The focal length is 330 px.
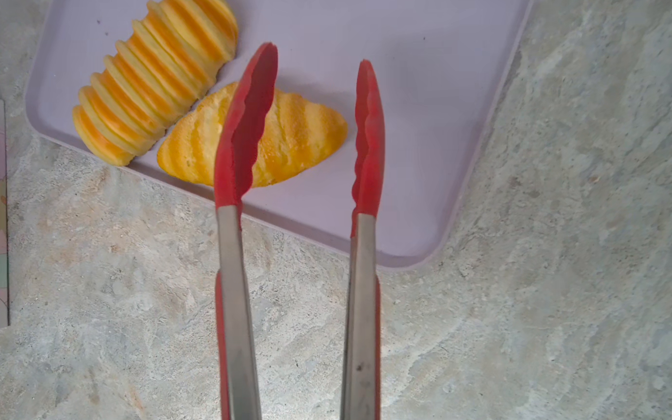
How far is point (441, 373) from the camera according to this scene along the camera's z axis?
216 mm

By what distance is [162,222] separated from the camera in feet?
0.862

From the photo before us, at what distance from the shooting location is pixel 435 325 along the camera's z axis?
8.73 inches

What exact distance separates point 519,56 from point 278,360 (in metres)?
0.255

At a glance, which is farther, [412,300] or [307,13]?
[307,13]

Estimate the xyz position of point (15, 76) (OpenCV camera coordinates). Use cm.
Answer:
(-31.3, -12.2, 31.0)

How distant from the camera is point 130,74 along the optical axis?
0.238 metres

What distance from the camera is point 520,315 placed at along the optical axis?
0.217 m

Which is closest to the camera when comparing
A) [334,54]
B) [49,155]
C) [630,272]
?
[630,272]

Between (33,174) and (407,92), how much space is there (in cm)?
34.0

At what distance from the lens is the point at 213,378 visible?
235 mm

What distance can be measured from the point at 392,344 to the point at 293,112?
16.1 cm

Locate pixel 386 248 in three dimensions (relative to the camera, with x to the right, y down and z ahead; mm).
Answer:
(33, 27, 232)

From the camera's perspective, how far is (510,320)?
0.217 meters

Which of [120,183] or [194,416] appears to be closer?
[194,416]

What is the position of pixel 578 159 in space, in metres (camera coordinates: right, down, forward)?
(0.150, -0.027, 0.229)

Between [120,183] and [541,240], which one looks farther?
[120,183]

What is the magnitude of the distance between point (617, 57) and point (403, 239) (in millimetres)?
164

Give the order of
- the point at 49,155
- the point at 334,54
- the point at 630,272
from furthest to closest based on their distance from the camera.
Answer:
the point at 49,155, the point at 334,54, the point at 630,272

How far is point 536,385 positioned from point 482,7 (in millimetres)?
235

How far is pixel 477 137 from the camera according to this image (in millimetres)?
237

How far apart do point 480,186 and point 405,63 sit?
0.317 ft

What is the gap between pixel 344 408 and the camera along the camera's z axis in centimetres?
8.1
